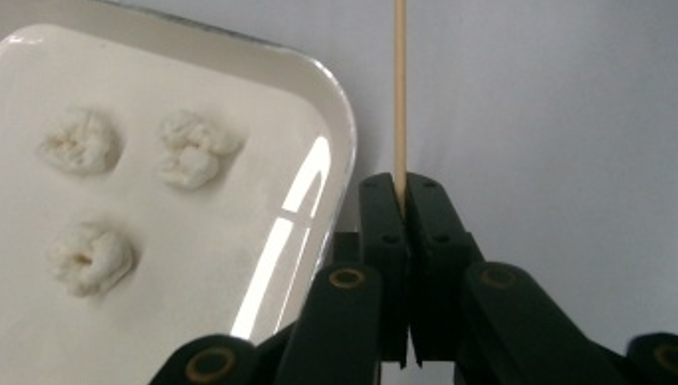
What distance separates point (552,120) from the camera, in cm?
approx. 13.4 cm

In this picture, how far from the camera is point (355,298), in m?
approx. 0.065 m

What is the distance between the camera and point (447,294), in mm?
approx. 74 mm

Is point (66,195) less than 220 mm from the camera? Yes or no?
yes

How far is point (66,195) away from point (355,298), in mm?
approx. 128 mm

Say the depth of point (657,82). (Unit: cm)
approx. 13.1 cm

